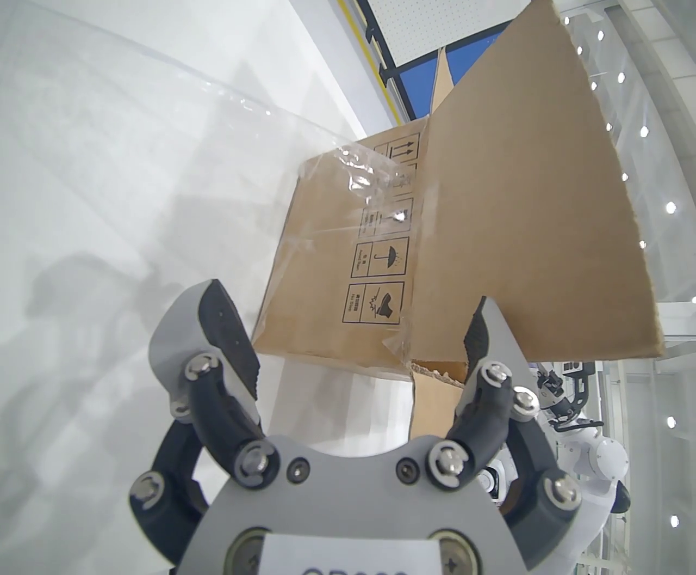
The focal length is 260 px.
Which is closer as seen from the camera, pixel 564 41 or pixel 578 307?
pixel 578 307

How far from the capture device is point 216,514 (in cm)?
5.1

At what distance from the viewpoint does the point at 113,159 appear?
16.4 centimetres

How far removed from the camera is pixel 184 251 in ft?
0.67

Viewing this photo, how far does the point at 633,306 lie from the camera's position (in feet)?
0.28

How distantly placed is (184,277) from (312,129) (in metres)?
0.26

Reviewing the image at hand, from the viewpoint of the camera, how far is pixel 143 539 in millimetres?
165

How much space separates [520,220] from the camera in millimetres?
129

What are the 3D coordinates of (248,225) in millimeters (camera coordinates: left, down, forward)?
(105, -62, 255)

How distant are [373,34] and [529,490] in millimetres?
2544

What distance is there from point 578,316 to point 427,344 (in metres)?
0.08

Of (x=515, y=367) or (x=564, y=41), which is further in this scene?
(x=564, y=41)

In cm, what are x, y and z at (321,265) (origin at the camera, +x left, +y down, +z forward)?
(2.9, -2.0, 23.7)

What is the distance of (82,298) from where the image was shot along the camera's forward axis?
5.88 inches

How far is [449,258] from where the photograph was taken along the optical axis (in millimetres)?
161

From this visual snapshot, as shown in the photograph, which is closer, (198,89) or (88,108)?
(88,108)

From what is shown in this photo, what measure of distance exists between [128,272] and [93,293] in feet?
0.08
